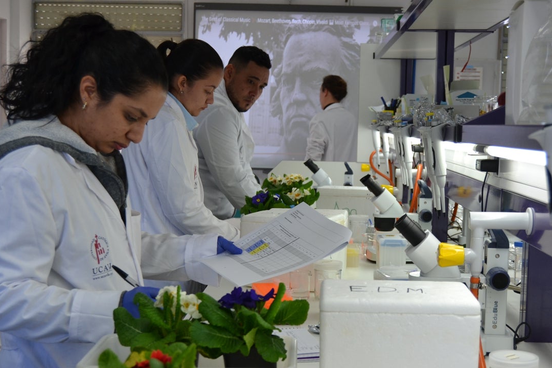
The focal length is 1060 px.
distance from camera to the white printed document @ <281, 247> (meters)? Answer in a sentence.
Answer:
The range from the camera to the white printed document @ <281, 247> is 2.11 metres.
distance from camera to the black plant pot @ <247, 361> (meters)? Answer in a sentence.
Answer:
The range from the camera to the black plant pot @ <247, 361> is 1.60 metres.
